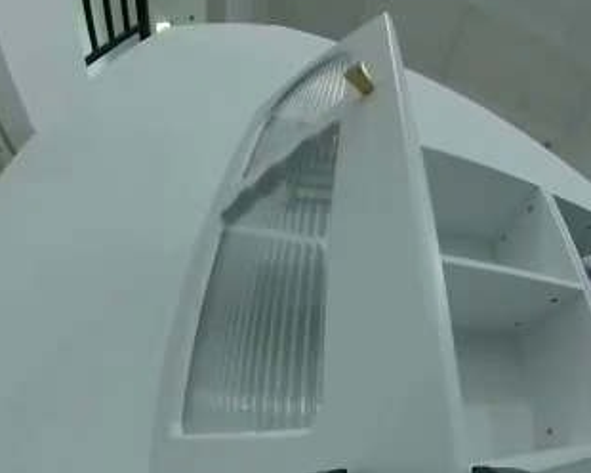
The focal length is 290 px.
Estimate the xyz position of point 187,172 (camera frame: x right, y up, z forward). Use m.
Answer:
(-0.300, 0.182, 0.873)

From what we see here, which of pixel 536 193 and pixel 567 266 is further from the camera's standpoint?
pixel 536 193

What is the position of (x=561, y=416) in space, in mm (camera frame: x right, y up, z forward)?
(524, -343, 331)

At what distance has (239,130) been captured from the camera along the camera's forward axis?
103.2 cm

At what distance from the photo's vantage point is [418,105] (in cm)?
140.8

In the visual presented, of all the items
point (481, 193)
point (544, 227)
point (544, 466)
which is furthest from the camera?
point (481, 193)

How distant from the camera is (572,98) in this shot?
3.045 meters

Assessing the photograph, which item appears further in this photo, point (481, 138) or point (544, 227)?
point (481, 138)

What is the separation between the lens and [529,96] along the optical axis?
11.254ft

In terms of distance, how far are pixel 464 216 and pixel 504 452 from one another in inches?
24.67

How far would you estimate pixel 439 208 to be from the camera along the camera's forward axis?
0.726 meters

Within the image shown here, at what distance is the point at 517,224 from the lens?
65.9 centimetres

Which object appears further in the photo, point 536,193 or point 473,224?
point 473,224

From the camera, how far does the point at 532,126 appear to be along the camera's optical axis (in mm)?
3600

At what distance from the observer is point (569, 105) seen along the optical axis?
313.0cm

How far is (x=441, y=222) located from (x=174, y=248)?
0.674m

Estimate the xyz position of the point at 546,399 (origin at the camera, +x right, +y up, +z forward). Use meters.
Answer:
(0.528, -0.330, 0.387)

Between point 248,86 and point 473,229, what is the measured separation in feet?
3.549

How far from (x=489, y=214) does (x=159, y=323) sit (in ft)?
2.735

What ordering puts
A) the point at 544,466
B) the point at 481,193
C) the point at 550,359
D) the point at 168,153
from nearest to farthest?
the point at 544,466, the point at 550,359, the point at 481,193, the point at 168,153

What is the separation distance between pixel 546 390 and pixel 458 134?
122.4 cm

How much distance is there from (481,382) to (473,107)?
170.5cm

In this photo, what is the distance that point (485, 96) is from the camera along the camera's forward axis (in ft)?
12.564
